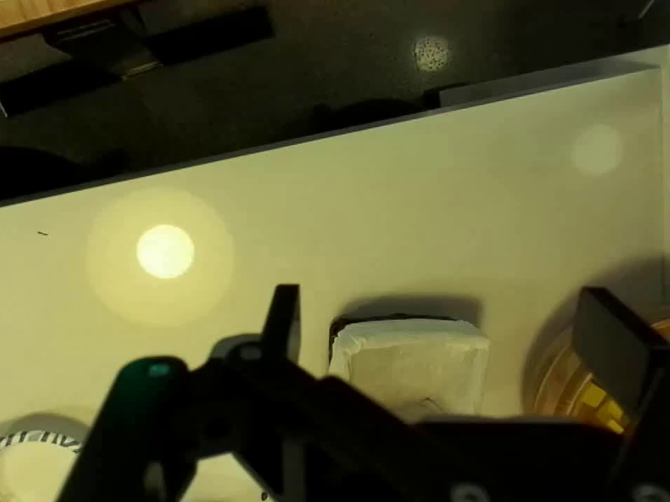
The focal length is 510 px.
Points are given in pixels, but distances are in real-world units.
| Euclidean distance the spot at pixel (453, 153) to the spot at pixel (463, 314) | 21.0 centimetres |
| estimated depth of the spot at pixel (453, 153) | 61.6 centimetres |
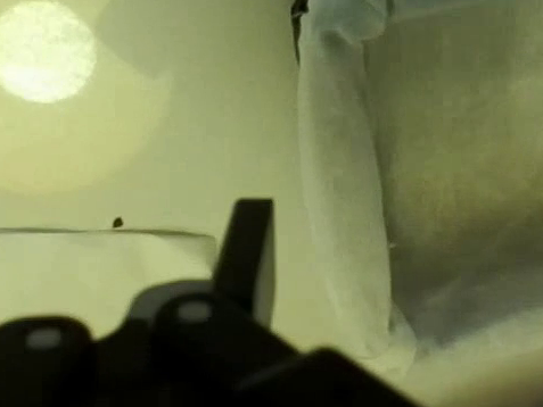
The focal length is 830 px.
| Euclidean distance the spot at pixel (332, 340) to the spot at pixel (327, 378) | 29.5 centimetres |
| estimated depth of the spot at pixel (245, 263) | 13.2 centimetres |
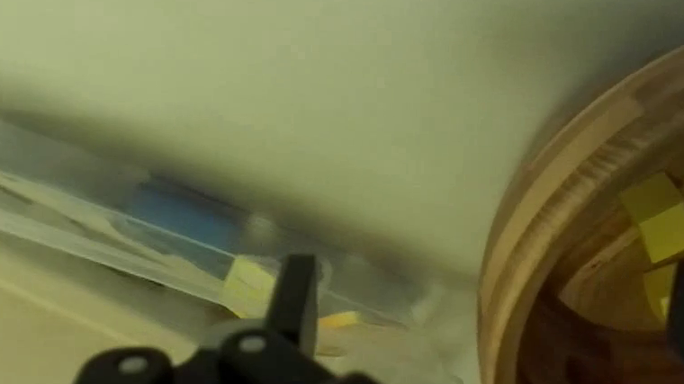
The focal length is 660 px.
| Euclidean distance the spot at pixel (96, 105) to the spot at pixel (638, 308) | 36.8 centimetres |
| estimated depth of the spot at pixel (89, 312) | 34.9 centimetres |
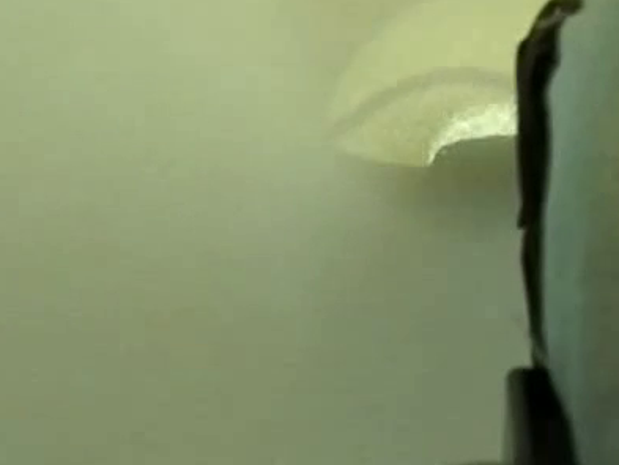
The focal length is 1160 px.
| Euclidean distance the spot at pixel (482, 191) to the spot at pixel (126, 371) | 11.3 centimetres |
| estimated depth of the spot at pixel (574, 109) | 13.8 centimetres |
